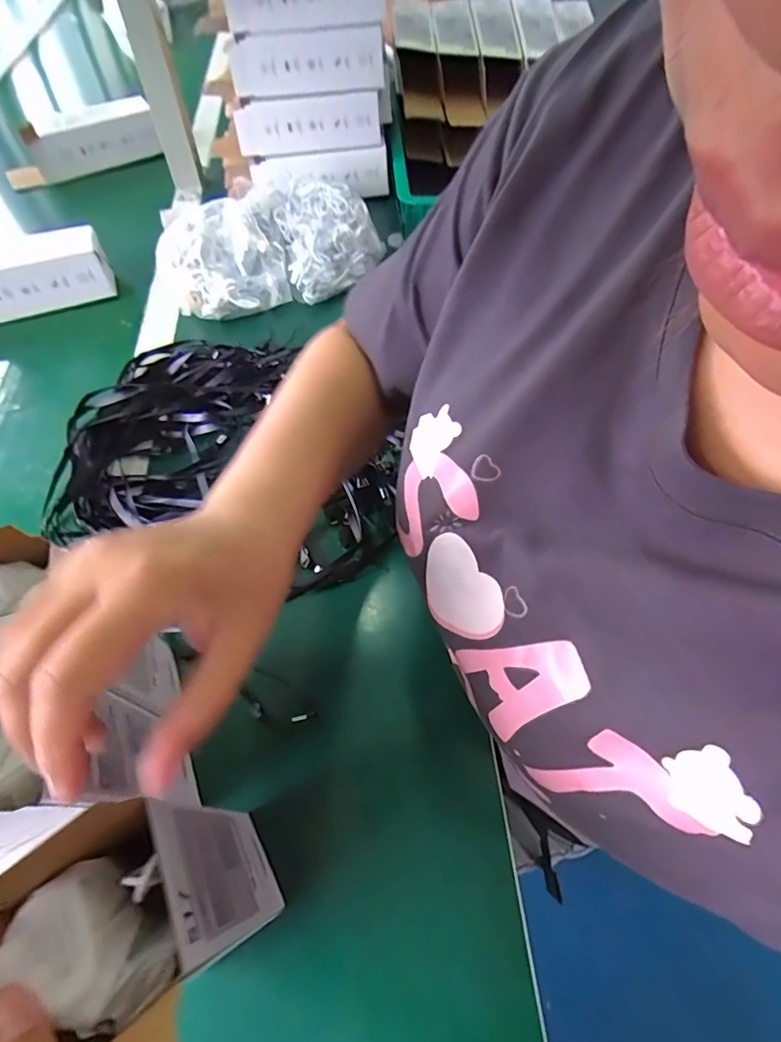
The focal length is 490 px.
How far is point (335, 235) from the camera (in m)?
0.586
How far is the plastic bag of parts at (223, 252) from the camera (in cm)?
62.1
